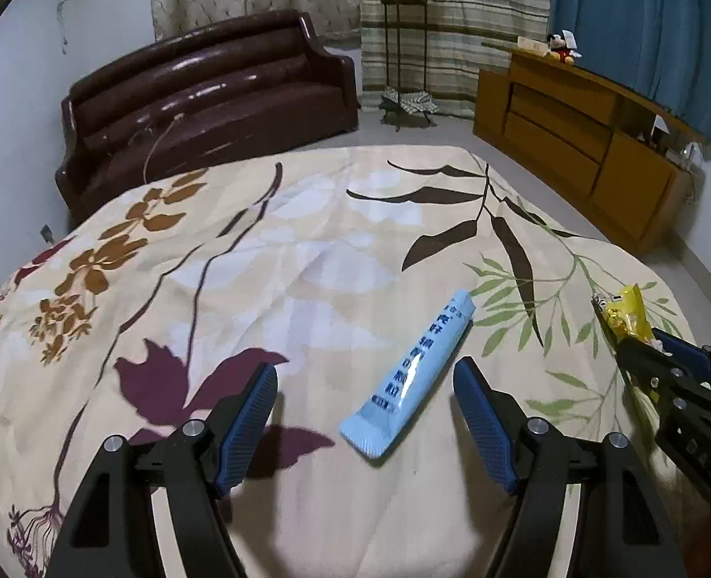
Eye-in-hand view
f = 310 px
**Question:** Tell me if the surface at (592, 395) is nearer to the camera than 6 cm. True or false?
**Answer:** False.

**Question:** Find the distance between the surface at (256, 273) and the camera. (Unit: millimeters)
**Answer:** ~176 mm.

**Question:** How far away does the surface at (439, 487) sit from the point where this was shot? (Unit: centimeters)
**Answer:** ~9.9 cm.

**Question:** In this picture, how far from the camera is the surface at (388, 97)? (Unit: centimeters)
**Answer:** ~180.3 cm.

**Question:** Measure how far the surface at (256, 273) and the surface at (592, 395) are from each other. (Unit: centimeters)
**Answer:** ~20.0 cm.

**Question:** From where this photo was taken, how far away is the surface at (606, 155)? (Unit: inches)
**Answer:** ~35.0 in.

